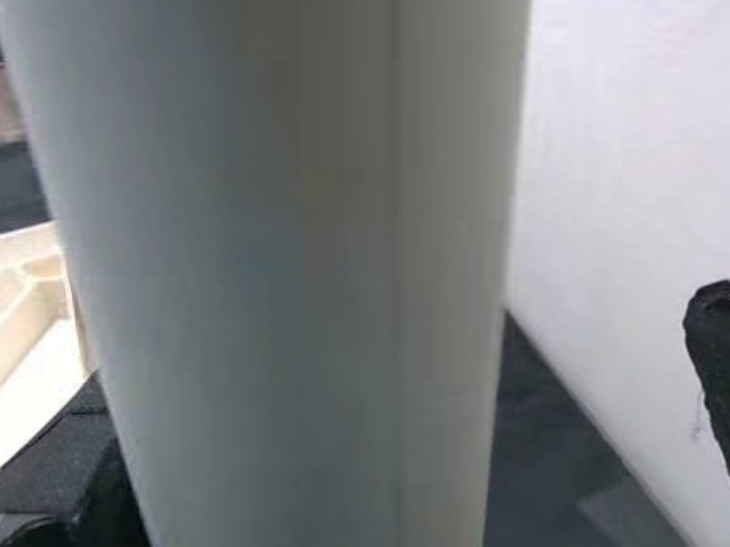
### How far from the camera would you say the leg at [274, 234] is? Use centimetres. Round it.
4 centimetres

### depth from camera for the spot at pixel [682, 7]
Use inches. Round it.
11 inches

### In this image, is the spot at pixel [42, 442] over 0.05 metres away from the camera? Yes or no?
yes

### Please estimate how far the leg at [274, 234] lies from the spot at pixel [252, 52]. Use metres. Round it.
0.01 metres

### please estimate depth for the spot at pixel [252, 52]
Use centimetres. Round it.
4 centimetres

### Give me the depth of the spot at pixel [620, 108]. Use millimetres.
346 millimetres

